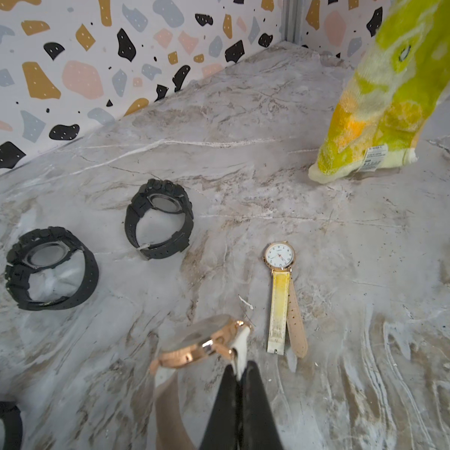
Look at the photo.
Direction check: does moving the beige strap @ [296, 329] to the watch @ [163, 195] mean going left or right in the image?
left
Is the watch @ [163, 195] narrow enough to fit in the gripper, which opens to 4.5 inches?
Yes
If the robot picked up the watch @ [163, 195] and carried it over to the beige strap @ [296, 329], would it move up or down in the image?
down
